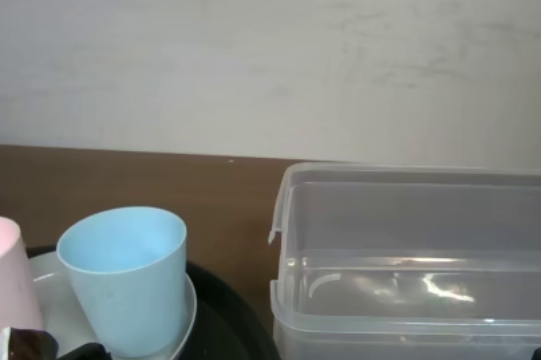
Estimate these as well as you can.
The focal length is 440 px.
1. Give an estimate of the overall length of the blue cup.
Roughly 9.9cm
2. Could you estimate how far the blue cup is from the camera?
Roughly 29.9cm
